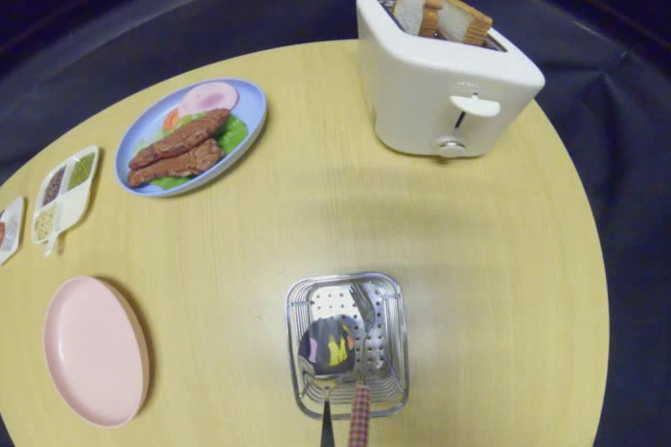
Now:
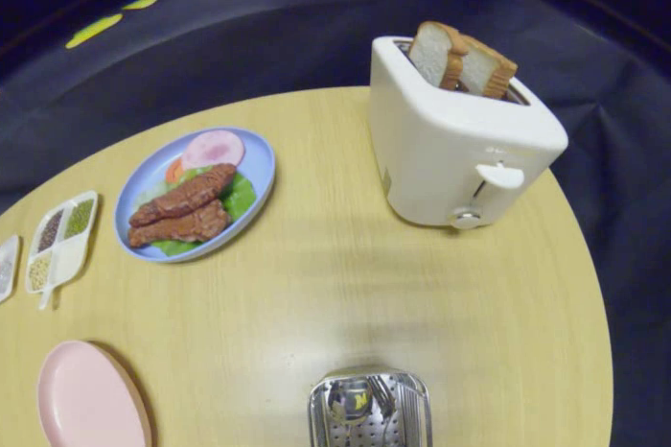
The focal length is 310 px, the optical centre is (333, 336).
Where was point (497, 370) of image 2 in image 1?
[486, 297]
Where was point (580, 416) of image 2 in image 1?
[574, 357]
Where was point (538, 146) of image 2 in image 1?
[513, 82]
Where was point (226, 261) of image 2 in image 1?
[220, 191]
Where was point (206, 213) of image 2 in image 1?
[200, 150]
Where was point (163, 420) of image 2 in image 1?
[160, 346]
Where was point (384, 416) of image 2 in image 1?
[370, 331]
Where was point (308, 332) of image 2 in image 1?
[297, 253]
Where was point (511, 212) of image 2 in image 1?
[501, 146]
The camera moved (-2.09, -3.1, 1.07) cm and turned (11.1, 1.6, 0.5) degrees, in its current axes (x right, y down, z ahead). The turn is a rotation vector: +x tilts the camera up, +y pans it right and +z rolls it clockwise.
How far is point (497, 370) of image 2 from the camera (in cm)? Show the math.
Match in image 1: (486, 297)
Lens distortion: too large to triangulate
Depth: about 28.5 cm
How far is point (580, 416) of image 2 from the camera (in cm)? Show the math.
Match in image 1: (574, 357)
Lens distortion: too large to triangulate
Depth: about 27.2 cm
